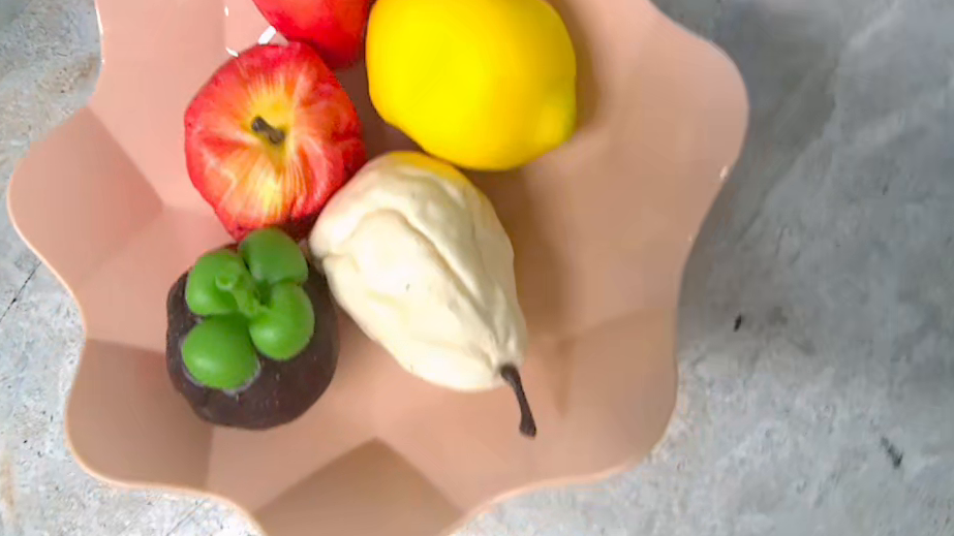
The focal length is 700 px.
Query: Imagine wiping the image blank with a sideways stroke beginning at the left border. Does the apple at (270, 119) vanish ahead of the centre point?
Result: yes
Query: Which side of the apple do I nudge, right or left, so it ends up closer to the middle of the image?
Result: left
